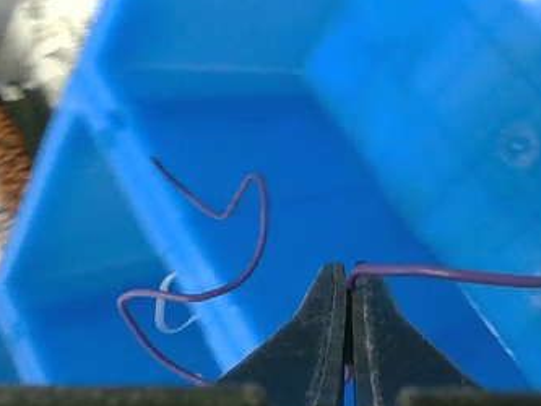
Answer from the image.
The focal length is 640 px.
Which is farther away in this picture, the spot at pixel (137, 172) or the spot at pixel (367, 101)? spot at pixel (367, 101)
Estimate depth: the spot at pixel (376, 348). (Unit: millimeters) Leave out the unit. 92
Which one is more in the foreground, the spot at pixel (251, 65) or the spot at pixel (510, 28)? spot at pixel (510, 28)
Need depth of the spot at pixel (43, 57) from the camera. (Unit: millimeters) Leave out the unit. 539
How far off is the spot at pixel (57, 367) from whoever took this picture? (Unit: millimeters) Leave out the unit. 336
